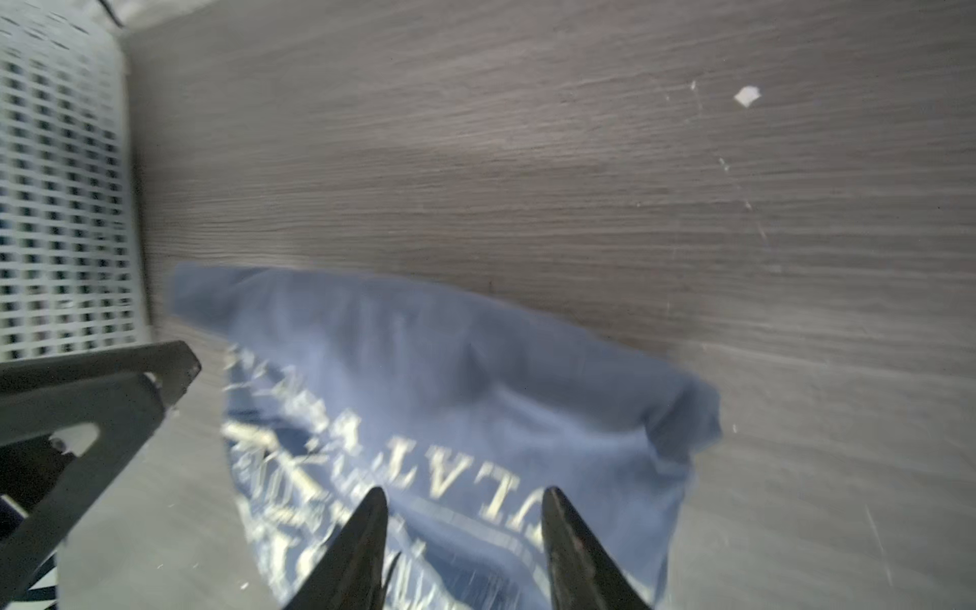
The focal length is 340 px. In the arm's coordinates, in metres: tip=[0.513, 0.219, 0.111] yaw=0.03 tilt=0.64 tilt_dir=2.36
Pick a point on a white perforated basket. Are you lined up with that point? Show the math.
White perforated basket: pixel (72, 306)
Spot straight below the gripper: (506, 457)
Error right in the image ≈ -0.375 m
Error up in the image ≈ 0.047 m
Image right, in the arm's axes = (cos(yaw), sin(yaw)) = (cos(0.03), sin(0.03)) = (1.000, 0.030)
Image up, in the arm's axes = (-sin(yaw), cos(yaw)) = (-0.030, 1.000)
Move = error right × image right + error up × image up = -0.375 × (1.000, 0.030) + 0.047 × (-0.030, 1.000) = (-0.376, 0.036) m
Target = tip + move = (0.513, 0.219) + (-0.376, 0.036) = (0.137, 0.255) m
Distance to move = √((-0.376)² + 0.036²) = 0.378 m
Lined up (within 0.02 m)? 0.378 ≥ 0.02, so no
